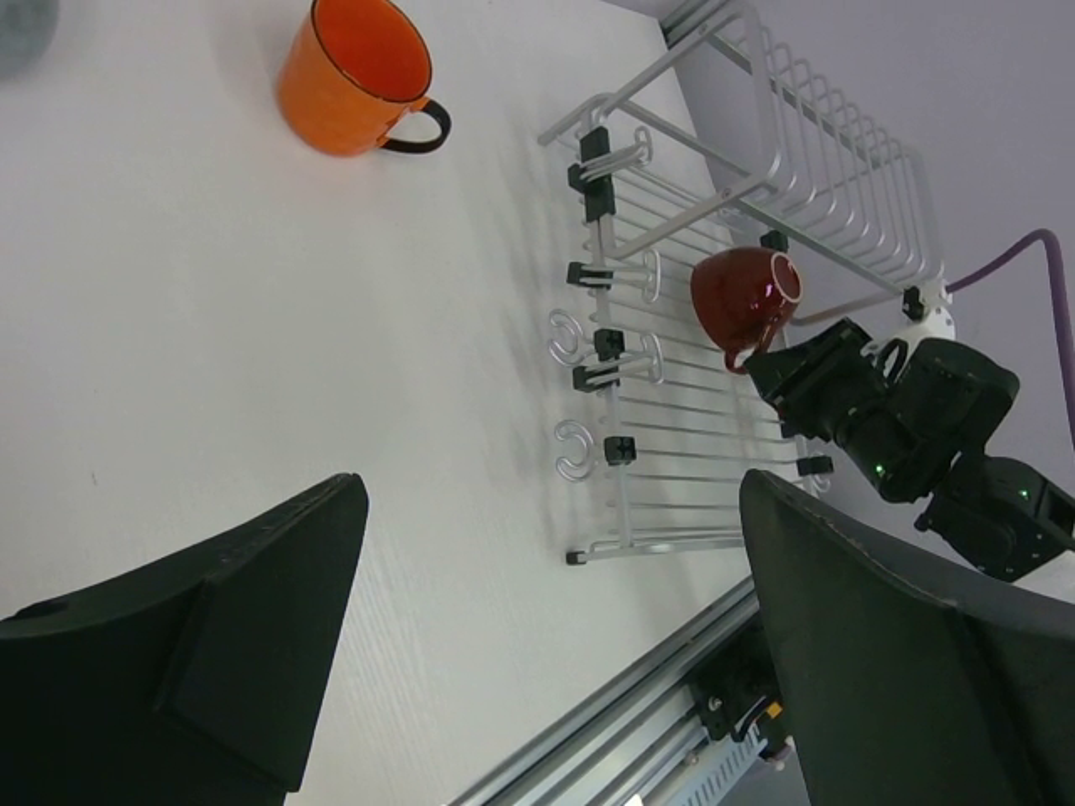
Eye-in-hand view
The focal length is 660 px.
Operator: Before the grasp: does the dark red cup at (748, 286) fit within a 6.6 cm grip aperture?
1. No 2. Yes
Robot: 1
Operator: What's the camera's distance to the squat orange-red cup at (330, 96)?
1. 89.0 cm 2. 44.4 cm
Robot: 2
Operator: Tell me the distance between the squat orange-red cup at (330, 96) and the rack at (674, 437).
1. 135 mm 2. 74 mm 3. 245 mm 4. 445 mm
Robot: 4
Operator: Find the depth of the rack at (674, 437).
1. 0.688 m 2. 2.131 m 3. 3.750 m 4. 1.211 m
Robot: 1
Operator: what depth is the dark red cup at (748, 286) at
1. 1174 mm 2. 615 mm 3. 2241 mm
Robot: 2
